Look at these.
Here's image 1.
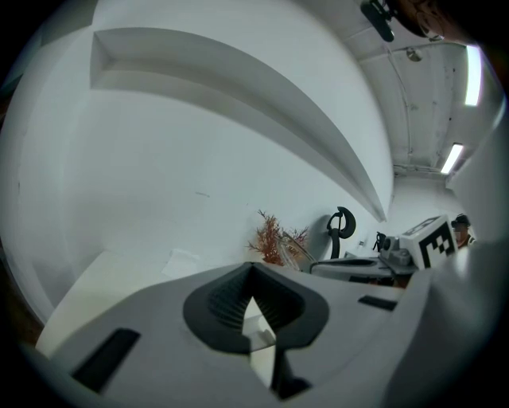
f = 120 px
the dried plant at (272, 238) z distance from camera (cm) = 46.2
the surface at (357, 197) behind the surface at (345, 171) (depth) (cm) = 23.5
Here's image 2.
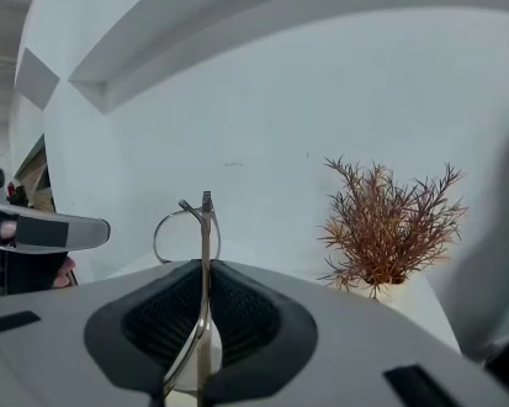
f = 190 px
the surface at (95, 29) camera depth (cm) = 26.6
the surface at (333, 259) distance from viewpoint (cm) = 43.7
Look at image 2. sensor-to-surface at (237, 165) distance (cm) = 44.4
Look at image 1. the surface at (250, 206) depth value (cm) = 47.7
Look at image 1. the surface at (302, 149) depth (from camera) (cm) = 55.6
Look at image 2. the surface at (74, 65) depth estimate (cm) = 33.3
